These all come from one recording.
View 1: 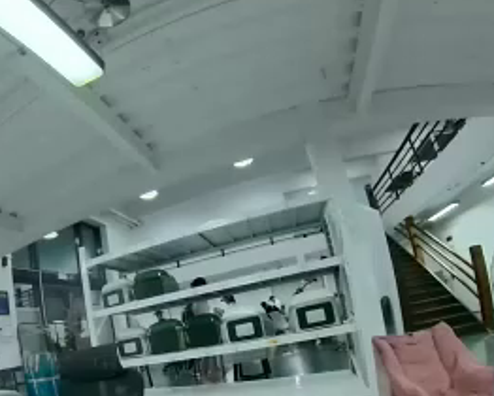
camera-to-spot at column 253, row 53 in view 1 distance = 2.2 m.
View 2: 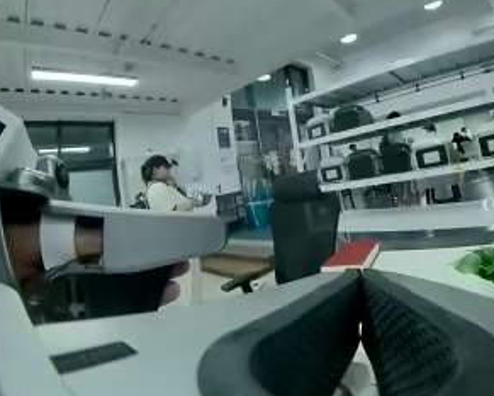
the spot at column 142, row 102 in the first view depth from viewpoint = 2.3 m.
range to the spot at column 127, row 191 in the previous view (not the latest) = 2.9 m.
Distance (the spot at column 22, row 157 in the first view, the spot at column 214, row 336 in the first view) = 2.3 m.
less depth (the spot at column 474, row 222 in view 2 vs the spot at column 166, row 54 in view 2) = The spot at column 474, row 222 in view 2.
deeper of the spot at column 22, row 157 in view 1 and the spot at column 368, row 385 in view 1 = The spot at column 22, row 157 in view 1.
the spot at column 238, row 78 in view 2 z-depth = 3.9 m.
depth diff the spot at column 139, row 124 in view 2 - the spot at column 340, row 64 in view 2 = -2.0 m.
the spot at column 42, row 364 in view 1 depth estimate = 3.8 m.
